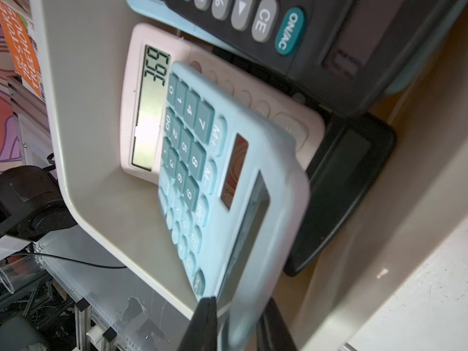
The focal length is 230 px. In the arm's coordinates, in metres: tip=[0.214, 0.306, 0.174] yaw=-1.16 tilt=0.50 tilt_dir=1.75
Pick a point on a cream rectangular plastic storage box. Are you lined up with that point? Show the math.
Cream rectangular plastic storage box: at (84, 84)
Going straight down, the gripper lands at: (242, 311)
Error right in the image ≈ -0.146 m
Error up in the image ≈ 0.083 m
Image right, in the arm's axes = (cos(yaw), sin(yaw)) = (cos(-1.16), sin(-1.16)) = (0.399, -0.917)
Image up, in the arm's axes = (-sin(yaw), cos(yaw)) = (0.917, 0.399)
Move = error right × image right + error up × image up = -0.146 × (0.399, -0.917) + 0.083 × (0.917, 0.399) = (0.018, 0.167) m
Target = tip + move = (0.214, 0.306) + (0.018, 0.167) = (0.232, 0.473) m
Distance to move = √(0.018² + 0.167²) = 0.168 m
Lined up (within 0.02 m)? 0.168 ≥ 0.02, so no
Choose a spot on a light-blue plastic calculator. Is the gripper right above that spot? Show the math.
Light-blue plastic calculator: at (225, 176)
Going straight down, the gripper lands at: (242, 311)
Error right in the image ≈ -0.023 m
Error up in the image ≈ 0.045 m
Image right, in the arm's axes = (cos(yaw), sin(yaw)) = (cos(-1.16), sin(-1.16)) = (0.399, -0.917)
Image up, in the arm's axes = (-sin(yaw), cos(yaw)) = (0.917, 0.399)
Move = error right × image right + error up × image up = -0.023 × (0.399, -0.917) + 0.045 × (0.917, 0.399) = (0.032, 0.039) m
Target = tip + move = (0.214, 0.306) + (0.032, 0.039) = (0.246, 0.345) m
Distance to move = √(0.032² + 0.039²) = 0.050 m
Lined up (within 0.02 m)? 0.050 ≥ 0.02, so no
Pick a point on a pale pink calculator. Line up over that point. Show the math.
Pale pink calculator: at (144, 108)
Going straight down, the gripper lands at: (242, 311)
Error right in the image ≈ -0.121 m
Error up in the image ≈ 0.067 m
Image right, in the arm's axes = (cos(yaw), sin(yaw)) = (cos(-1.16), sin(-1.16)) = (0.399, -0.917)
Image up, in the arm's axes = (-sin(yaw), cos(yaw)) = (0.917, 0.399)
Move = error right × image right + error up × image up = -0.121 × (0.399, -0.917) + 0.067 × (0.917, 0.399) = (0.013, 0.138) m
Target = tip + move = (0.214, 0.306) + (0.013, 0.138) = (0.227, 0.444) m
Distance to move = √(0.013² + 0.138²) = 0.139 m
Lined up before the move (within 0.02 m)? 0.139 ≥ 0.02, so no
